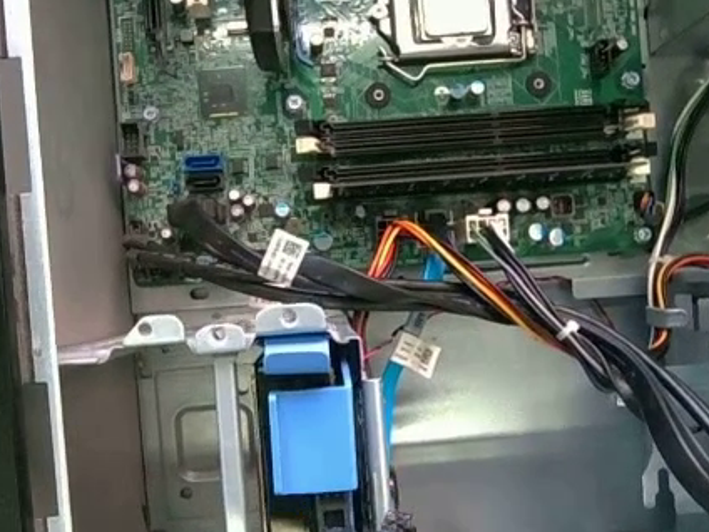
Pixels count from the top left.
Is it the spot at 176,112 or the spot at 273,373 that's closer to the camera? The spot at 273,373 is nearer.
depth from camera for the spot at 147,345 16.3 cm.
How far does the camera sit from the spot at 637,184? Approximately 31.6 cm.
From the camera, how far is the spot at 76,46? Roughly 25.0 cm from the viewpoint.
